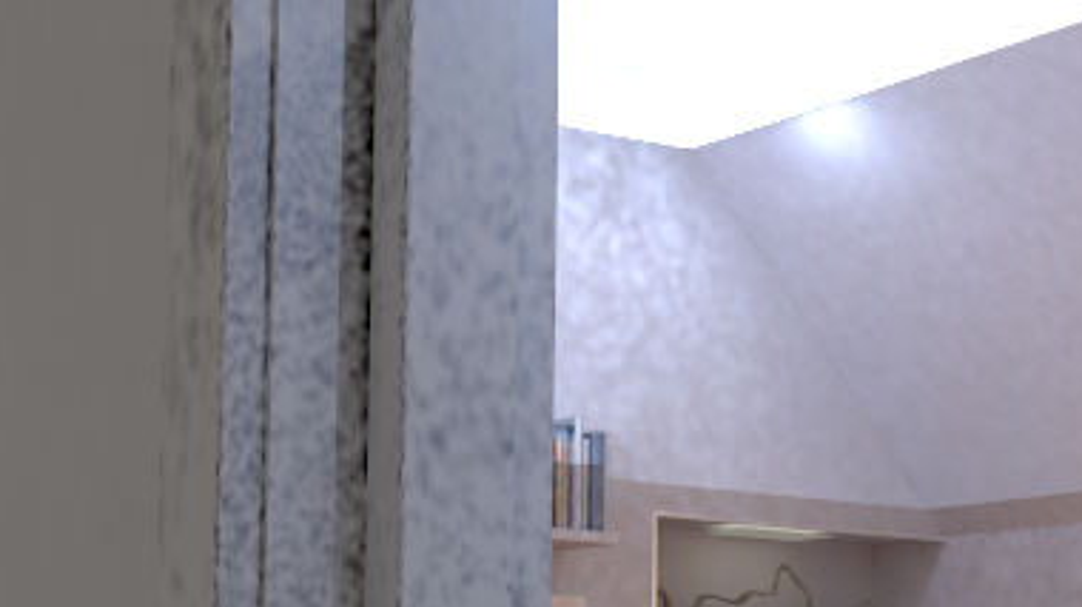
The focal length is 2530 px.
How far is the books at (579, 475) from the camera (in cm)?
627.1
